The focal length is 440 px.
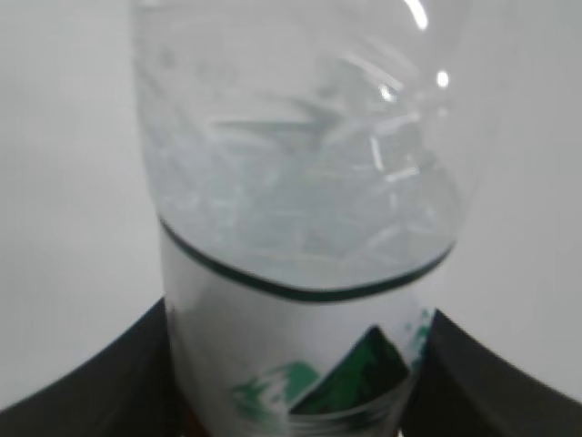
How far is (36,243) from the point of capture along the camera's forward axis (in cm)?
29.4

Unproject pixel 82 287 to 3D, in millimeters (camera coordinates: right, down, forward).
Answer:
(-139, 56, 296)

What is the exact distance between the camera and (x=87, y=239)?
308mm

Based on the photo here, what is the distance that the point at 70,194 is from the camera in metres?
0.318

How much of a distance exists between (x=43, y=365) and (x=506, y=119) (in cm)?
37.6

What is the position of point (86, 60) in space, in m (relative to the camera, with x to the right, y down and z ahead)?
(-0.167, -0.115, 0.364)

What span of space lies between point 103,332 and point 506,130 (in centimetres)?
33.7

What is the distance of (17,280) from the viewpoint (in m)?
0.272

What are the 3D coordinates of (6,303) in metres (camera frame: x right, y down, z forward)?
(-0.166, 0.059, 0.260)

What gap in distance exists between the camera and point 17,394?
0.791 ft

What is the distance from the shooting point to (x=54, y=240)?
0.303 metres

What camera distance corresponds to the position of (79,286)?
0.972 feet

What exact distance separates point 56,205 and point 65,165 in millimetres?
31

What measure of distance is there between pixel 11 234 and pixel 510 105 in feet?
1.251

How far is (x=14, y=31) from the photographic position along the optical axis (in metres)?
0.358

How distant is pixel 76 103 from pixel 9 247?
0.126 meters

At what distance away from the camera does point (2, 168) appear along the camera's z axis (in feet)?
0.975

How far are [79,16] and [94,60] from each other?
0.165ft
